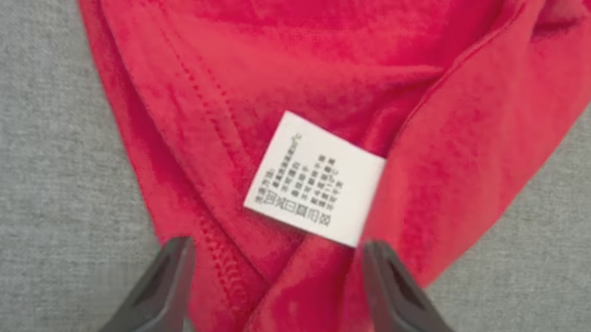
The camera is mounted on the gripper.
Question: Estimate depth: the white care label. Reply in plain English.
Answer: The white care label lies at roughly 109 millimetres from the camera.

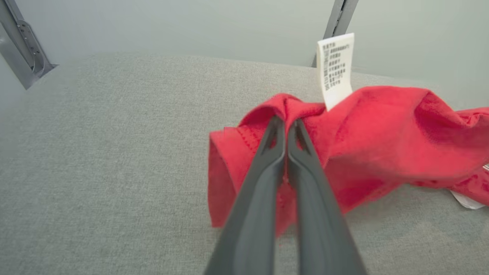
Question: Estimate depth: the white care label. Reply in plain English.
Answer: The white care label lies at roughly 97 millimetres from the camera.

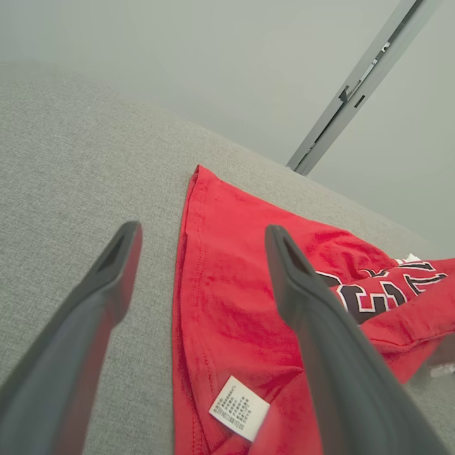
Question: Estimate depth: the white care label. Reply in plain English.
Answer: The white care label lies at roughly 197 millimetres from the camera.

